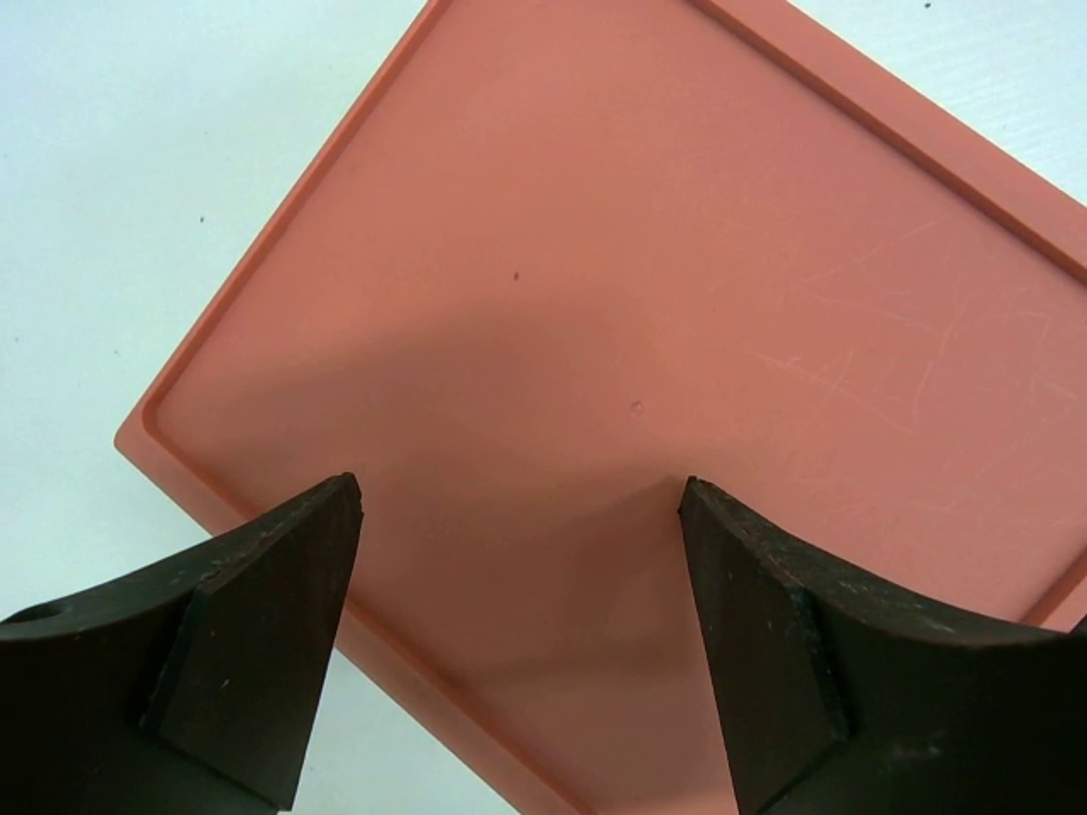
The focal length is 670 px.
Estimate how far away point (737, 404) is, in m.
0.151
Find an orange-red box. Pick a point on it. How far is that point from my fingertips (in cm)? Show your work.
Where the fingertips would meet: at (519, 491), depth ≈ 14.9 cm
Orange-red box: at (680, 255), depth ≈ 15.3 cm
Forward = object depth − fingertip depth = 15.3 − 14.9 = 0.4 cm
Right of the fingertips ≈ 3.7 cm
Down from the fingertips ≈ -5.4 cm
Total distance = √(forward² + right² + down²) = √(0.4² + 3.7² + (-5.4)²) = 6.6 cm
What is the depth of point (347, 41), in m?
0.306
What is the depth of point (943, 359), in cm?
14.5
